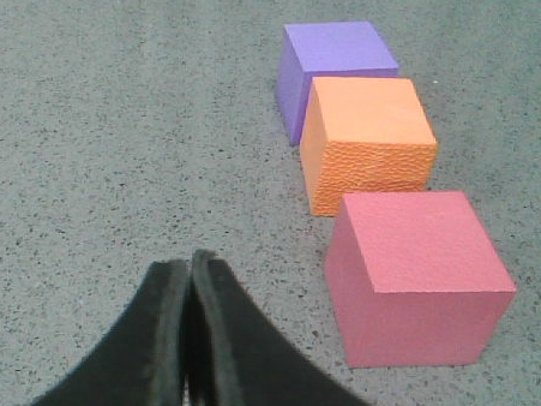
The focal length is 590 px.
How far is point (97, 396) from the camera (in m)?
0.066
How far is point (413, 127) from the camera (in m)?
0.322
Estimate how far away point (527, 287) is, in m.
0.315
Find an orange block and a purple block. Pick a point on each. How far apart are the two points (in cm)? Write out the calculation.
Orange block: pixel (368, 141), depth ≈ 31.5 cm
Purple block: pixel (338, 48), depth ≈ 38.7 cm
Offset across the image ≈ 6.3 cm
Depth offset = 38.7 − 31.5 = 7.2 cm
Straight-line distance = √(offset across the image² + depth offset²) = √(6.3² + 7.2²) = 9.6 cm
